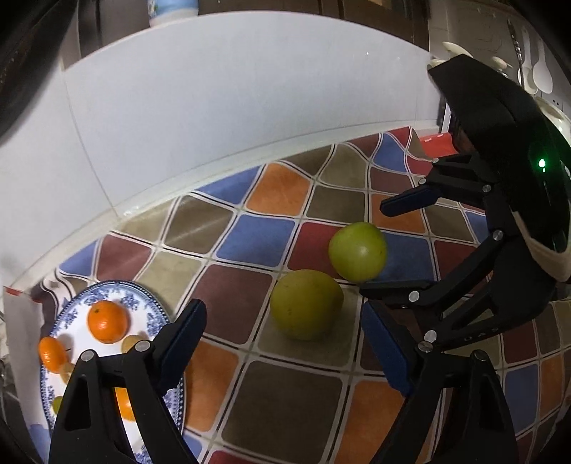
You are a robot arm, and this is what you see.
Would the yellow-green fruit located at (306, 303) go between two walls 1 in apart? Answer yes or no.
no
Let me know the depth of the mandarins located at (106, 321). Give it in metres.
0.135 m
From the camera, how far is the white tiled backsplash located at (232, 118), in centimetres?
22.4 cm
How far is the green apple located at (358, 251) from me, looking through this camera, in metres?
0.157 m
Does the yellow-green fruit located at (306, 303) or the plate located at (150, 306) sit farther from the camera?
the plate
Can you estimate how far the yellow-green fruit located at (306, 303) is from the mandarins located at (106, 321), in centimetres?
16.9 cm
